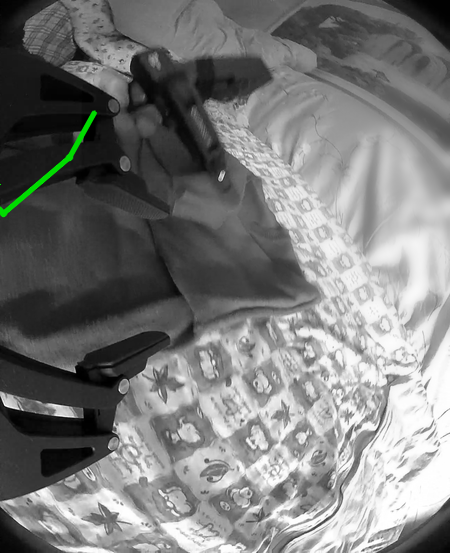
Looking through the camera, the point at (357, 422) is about 208 mm away.
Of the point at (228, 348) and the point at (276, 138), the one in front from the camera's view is the point at (228, 348).
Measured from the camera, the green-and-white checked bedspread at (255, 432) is 145 mm away.
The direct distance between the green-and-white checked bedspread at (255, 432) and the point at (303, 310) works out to 189 mm.
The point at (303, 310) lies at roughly 289 mm from the camera.
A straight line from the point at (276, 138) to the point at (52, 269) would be 682 mm long.
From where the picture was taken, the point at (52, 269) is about 131 mm away.
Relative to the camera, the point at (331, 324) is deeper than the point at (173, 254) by 93 mm.
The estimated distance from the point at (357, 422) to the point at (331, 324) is 168 mm.
